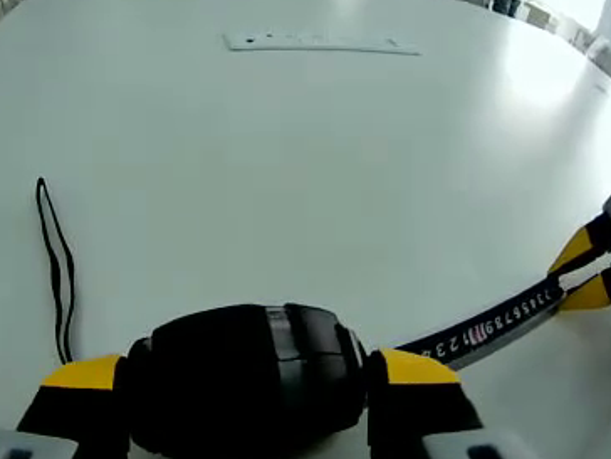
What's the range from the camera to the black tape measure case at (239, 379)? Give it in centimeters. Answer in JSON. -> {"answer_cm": 8.5}
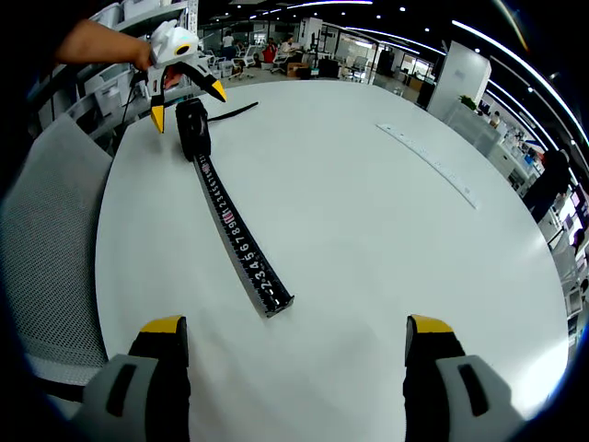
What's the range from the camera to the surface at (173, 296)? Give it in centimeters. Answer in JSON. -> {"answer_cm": 14.2}
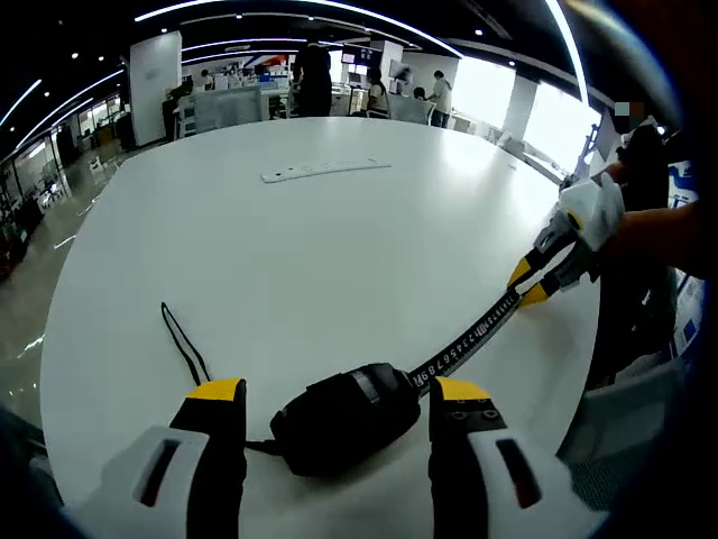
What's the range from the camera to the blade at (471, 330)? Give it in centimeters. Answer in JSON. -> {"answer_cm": 21.4}
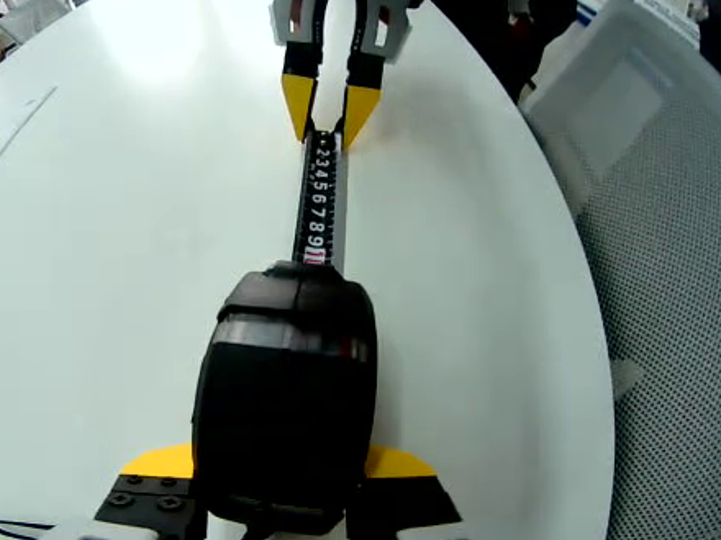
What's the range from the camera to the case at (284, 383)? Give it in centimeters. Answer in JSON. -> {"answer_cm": 7.1}
